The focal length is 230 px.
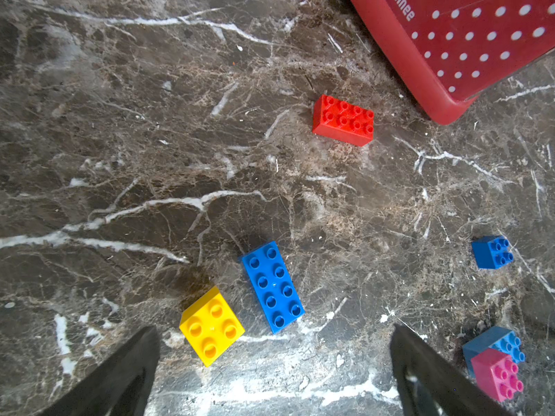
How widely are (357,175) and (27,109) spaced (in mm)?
293

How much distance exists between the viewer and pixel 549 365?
316mm

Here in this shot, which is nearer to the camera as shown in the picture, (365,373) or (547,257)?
(365,373)

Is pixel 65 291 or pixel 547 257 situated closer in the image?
pixel 65 291

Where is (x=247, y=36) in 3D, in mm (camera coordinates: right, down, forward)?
(-31, -167, 242)

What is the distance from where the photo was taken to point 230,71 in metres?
0.230

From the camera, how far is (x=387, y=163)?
10.90 inches

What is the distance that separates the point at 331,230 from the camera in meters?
0.240

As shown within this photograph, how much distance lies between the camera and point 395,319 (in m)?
0.248

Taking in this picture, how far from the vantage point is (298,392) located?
205 mm

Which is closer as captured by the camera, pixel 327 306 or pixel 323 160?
pixel 327 306

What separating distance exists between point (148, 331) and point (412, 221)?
28.2 centimetres

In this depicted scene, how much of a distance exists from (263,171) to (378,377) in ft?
0.729

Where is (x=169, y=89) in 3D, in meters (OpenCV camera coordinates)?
(-0.097, -0.099, 0.208)

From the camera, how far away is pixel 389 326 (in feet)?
0.802

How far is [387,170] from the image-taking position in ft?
0.905

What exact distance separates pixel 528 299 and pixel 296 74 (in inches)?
16.32
